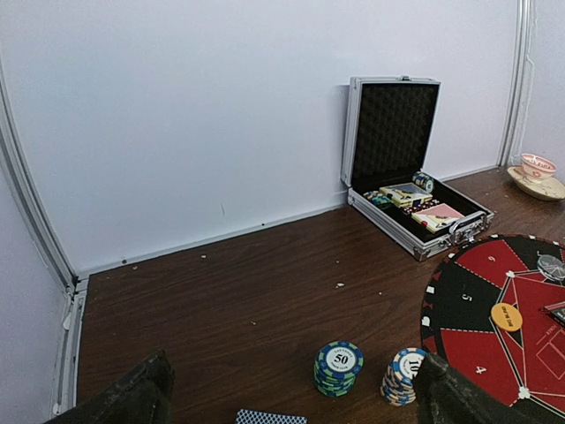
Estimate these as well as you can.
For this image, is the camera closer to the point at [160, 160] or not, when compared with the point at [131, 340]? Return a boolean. False
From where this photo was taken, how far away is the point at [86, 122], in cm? 34.1
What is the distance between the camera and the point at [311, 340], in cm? 31.8
